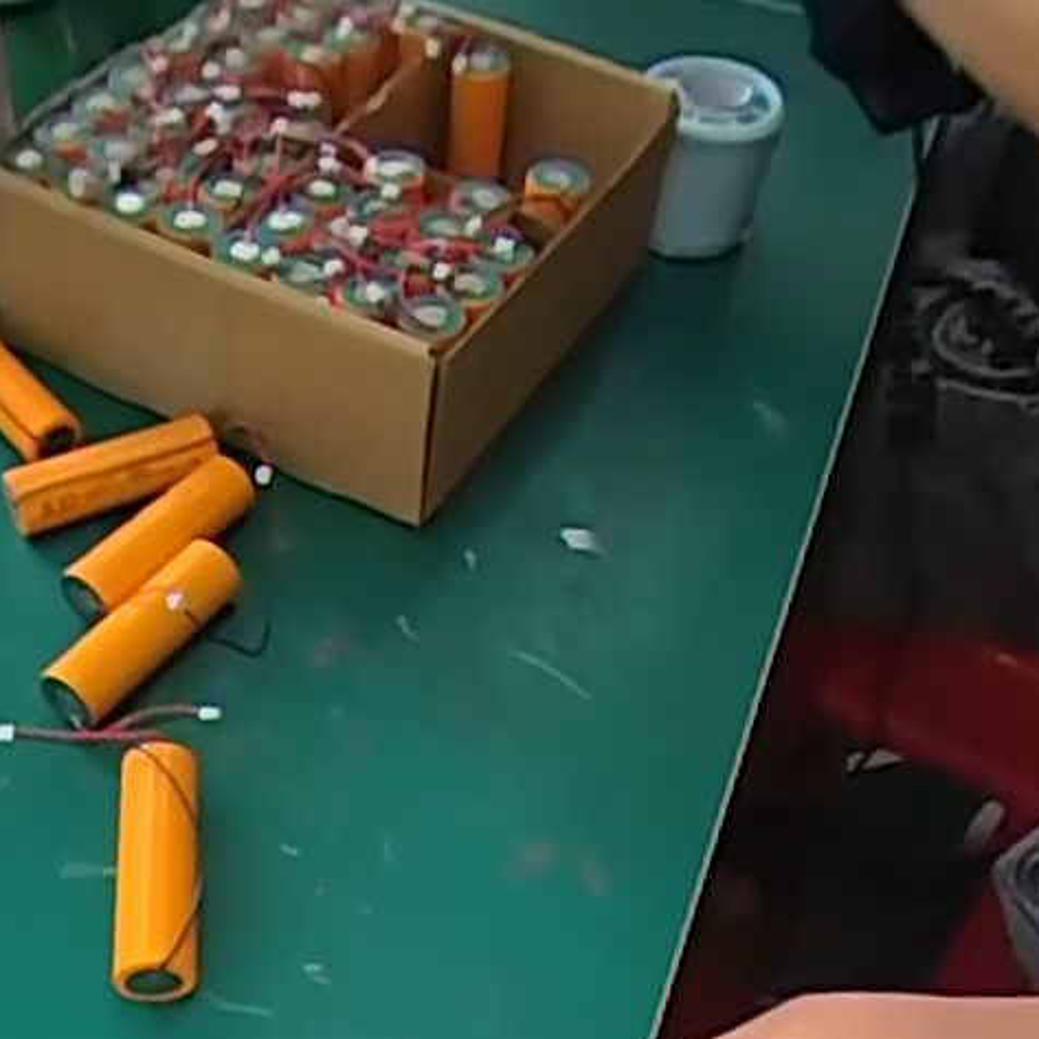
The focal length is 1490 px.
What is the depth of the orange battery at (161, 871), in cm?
40.9
